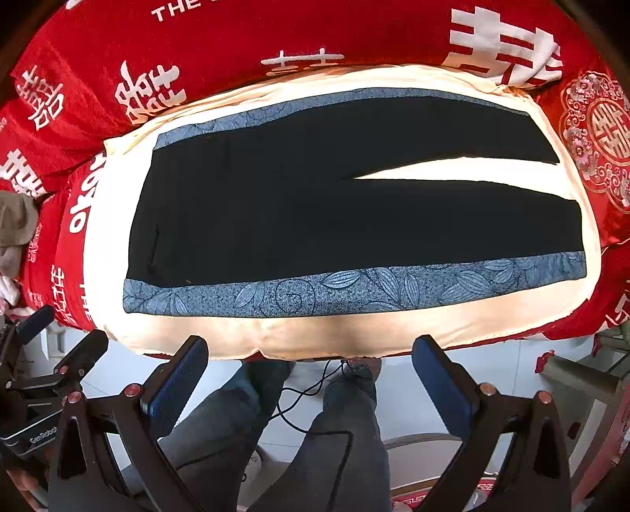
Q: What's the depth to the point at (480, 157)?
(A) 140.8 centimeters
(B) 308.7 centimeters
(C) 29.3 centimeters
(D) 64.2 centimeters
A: C
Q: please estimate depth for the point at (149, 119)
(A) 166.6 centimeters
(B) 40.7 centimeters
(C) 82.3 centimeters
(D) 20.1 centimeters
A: B
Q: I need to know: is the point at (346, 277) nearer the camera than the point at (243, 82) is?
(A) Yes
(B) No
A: A
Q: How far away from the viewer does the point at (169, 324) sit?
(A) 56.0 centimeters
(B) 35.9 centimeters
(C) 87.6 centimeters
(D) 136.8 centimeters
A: B
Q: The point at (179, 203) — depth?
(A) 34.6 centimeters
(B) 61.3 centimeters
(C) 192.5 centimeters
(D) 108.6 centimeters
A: A
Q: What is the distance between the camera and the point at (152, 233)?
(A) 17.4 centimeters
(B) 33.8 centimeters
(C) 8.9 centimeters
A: B
